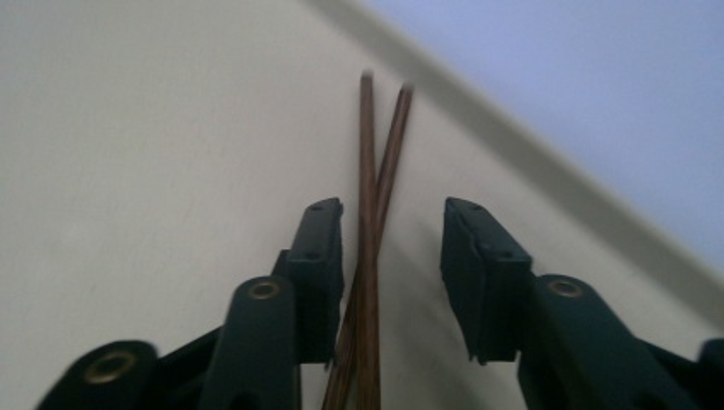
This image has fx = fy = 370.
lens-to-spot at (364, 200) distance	0.137 metres.
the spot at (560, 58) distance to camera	0.158 metres.
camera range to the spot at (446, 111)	0.150 metres.
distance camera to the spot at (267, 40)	0.164 metres.
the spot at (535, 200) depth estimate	0.138 metres.
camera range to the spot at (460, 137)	0.147 metres.
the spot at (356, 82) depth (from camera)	0.156 metres.
